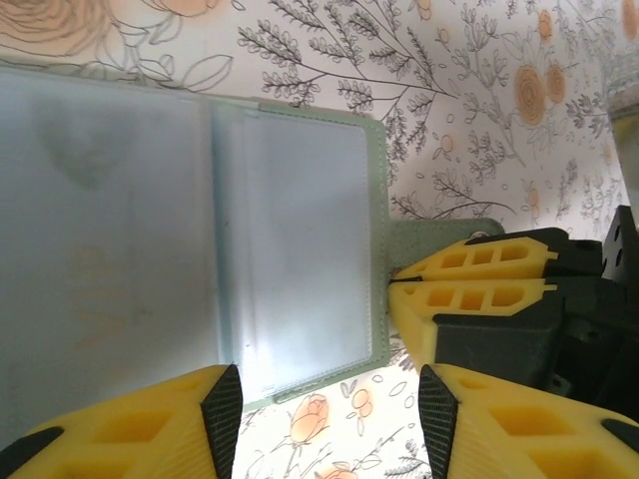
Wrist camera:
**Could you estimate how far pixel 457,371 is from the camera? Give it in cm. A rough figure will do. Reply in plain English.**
Along the camera's viewing axis, pixel 457,371 is 8 cm out.

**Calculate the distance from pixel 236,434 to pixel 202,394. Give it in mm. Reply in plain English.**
The real-world distance between pixel 236,434 and pixel 202,394 is approximately 24 mm.

